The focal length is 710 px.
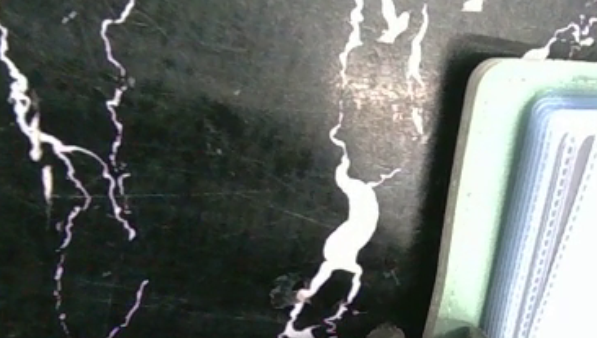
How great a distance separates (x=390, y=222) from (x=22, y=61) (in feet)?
0.216

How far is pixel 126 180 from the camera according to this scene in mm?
123

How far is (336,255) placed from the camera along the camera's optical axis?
136 millimetres

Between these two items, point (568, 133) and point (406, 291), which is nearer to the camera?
point (568, 133)

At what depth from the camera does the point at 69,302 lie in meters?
0.129

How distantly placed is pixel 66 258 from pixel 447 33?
0.246ft

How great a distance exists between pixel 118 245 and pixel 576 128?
82mm

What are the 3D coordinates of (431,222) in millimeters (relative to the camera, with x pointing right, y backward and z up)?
(26, -137, -11)

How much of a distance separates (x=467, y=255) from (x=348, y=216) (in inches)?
0.99

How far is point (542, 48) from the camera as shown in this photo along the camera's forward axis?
0.127 meters

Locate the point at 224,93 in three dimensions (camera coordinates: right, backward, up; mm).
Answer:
(-11, -120, 12)

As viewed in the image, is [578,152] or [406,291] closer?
[578,152]

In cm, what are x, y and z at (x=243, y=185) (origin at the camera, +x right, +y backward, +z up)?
(-0.9, -12.7, -0.3)

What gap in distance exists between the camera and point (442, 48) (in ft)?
0.407

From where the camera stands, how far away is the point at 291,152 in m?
0.126

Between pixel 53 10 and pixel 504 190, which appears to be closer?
pixel 53 10

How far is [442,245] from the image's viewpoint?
5.38 inches

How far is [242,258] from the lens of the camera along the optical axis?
13.2 cm

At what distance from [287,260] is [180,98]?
0.036m

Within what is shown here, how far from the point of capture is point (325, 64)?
0.398 ft
